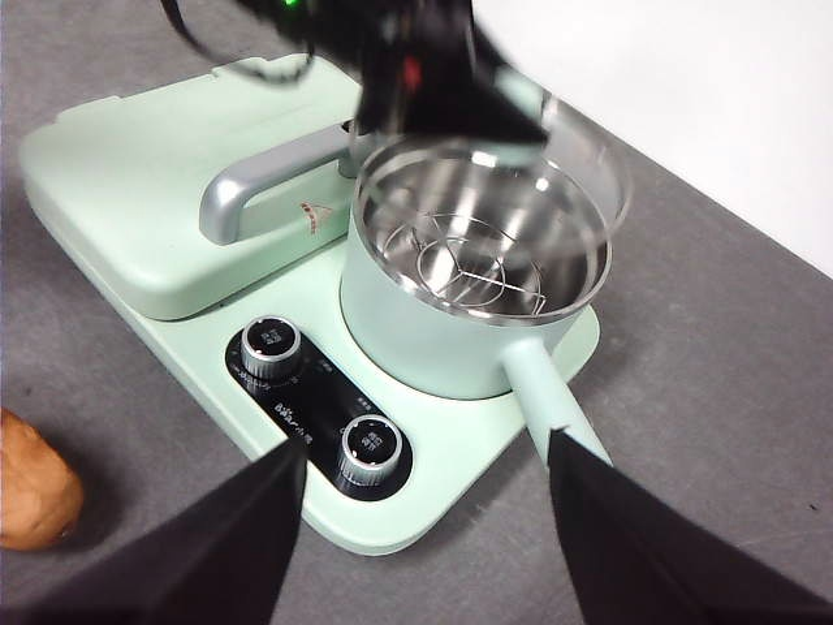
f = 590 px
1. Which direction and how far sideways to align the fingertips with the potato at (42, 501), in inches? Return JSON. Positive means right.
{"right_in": -7.5}
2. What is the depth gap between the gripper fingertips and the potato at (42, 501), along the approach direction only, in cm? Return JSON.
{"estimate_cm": 13.2}
